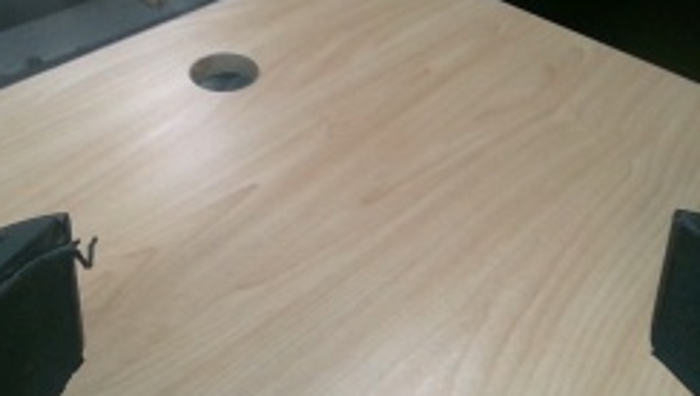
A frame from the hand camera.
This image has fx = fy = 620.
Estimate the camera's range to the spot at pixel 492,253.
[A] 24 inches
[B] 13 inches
B
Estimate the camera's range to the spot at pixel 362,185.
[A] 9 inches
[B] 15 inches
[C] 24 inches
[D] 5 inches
B
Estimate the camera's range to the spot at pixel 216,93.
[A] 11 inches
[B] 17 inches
B
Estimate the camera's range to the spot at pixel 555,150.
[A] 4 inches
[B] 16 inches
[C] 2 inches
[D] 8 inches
B
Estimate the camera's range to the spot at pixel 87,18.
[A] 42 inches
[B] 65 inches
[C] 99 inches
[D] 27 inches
B
